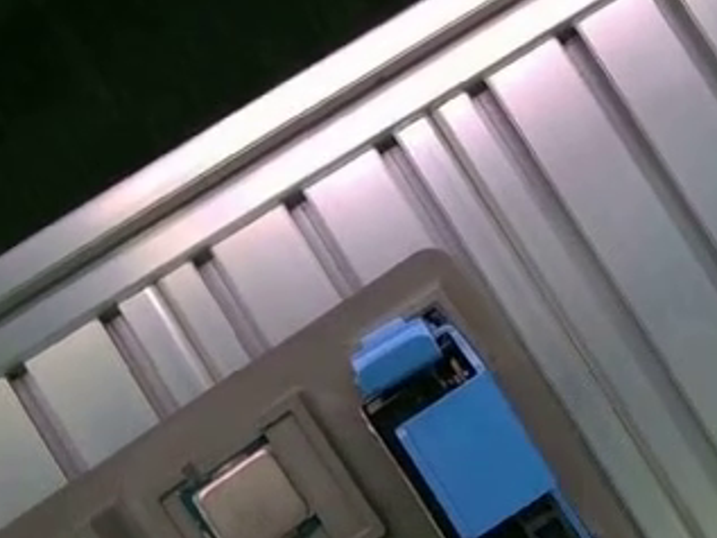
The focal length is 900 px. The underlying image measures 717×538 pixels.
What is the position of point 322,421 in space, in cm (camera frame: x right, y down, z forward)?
(-1.2, 5.4, 32.3)

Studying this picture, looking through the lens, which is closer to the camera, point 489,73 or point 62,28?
point 489,73

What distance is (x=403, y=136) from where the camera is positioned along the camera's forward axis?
33.1 cm

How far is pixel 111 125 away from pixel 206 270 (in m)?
0.869

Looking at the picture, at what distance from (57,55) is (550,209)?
97.9 cm

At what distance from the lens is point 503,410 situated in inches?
6.75

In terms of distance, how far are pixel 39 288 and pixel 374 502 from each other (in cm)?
14.7

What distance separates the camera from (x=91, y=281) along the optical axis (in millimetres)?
338

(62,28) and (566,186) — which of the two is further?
(62,28)

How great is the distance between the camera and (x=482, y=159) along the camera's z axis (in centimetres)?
32.9

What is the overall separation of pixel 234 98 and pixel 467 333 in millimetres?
877

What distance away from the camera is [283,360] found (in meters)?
0.325

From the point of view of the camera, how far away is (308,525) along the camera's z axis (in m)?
0.322

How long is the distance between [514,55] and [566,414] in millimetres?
135

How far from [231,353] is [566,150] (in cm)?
14.4

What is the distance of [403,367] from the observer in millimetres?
167

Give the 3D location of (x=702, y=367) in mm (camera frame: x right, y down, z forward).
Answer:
(127, 36, 320)

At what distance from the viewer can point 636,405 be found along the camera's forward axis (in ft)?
1.059

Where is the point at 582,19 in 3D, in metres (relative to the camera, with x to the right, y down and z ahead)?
(0.084, -0.094, 0.326)

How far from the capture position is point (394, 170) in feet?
1.100

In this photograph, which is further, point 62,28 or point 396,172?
point 62,28
